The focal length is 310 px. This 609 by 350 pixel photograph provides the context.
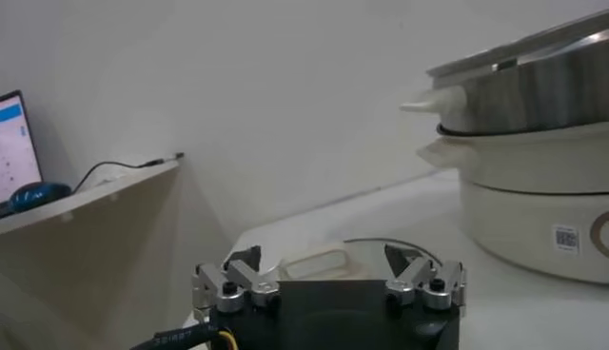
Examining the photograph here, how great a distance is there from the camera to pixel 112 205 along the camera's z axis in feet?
2.515

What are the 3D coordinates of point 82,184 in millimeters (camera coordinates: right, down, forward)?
(-466, 14, 640)

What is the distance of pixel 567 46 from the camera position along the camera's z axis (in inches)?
8.59

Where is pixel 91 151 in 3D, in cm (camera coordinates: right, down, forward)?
(-51.4, -6.3, 73.8)

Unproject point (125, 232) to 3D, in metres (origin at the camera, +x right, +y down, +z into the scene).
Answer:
(-0.460, 0.137, 0.782)

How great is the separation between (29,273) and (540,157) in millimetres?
1137

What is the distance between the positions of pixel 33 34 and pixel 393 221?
857mm

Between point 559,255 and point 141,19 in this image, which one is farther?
point 141,19

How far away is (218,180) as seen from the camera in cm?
73.3

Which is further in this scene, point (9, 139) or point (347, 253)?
point (9, 139)

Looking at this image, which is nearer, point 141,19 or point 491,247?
point 491,247

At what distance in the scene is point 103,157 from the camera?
2.429 feet

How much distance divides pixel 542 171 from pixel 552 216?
4.0 cm

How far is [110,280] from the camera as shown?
818 mm

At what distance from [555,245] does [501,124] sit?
0.115 metres

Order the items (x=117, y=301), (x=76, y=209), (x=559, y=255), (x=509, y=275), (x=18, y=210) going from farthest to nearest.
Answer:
(x=117, y=301) → (x=18, y=210) → (x=76, y=209) → (x=509, y=275) → (x=559, y=255)

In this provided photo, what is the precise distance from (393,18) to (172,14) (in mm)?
458

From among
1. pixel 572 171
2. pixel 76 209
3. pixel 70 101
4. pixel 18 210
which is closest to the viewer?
pixel 572 171

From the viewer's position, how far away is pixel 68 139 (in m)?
0.735

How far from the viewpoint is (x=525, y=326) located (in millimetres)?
252

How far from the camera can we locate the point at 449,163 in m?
0.323

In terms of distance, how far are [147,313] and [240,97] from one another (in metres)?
0.630

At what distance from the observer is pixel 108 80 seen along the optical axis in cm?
69.5
